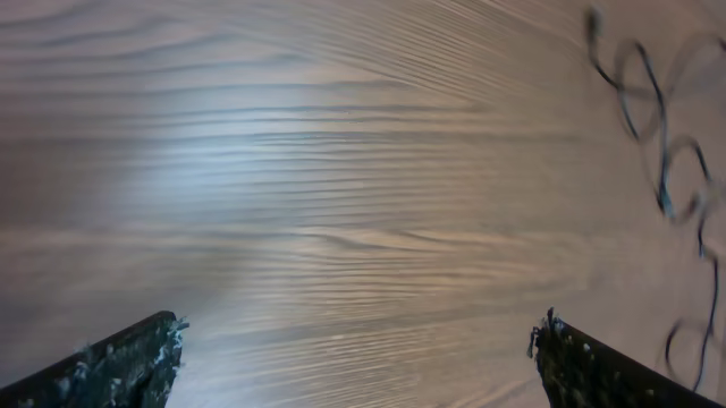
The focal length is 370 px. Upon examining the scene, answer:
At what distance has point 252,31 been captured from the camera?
235 mm

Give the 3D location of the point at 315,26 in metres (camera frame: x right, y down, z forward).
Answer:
(-0.034, -0.125, 0.256)

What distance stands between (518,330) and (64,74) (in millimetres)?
436

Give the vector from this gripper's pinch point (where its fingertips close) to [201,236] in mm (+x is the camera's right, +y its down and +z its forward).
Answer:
(-100, -14, 132)

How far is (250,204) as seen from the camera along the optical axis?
0.792 ft

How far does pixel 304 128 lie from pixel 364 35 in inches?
3.44

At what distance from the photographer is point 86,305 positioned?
7.85 inches

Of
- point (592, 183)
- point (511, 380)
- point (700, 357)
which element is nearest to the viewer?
point (511, 380)

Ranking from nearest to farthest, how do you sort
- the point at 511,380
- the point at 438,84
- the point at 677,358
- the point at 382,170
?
the point at 382,170 < the point at 438,84 < the point at 511,380 < the point at 677,358

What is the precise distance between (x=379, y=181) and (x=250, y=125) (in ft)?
0.35

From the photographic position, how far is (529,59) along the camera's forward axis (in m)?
0.38

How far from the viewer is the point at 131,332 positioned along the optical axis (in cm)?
7.7

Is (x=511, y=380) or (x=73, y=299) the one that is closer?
(x=73, y=299)

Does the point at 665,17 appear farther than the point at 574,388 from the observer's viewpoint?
Yes

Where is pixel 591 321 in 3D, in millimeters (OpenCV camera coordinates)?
(297, 152, 477)

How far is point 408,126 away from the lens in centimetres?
30.4

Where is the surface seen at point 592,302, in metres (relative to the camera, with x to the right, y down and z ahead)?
(0.297, 0.126, 0.475)

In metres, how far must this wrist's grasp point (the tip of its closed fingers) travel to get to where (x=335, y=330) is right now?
0.20

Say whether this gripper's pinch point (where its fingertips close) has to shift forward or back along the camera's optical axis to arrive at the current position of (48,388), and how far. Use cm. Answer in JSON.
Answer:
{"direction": "back", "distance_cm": 3.8}

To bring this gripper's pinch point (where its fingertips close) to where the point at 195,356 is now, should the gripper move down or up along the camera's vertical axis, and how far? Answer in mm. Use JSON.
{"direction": "down", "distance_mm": 62}

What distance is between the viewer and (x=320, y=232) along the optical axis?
269mm

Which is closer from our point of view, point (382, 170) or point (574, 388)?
point (574, 388)

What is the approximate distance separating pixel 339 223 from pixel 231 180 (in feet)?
0.27

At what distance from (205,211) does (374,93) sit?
0.15 metres

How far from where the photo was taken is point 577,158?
0.43m

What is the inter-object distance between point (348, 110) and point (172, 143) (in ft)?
0.40

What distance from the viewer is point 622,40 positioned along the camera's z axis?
46.9 cm
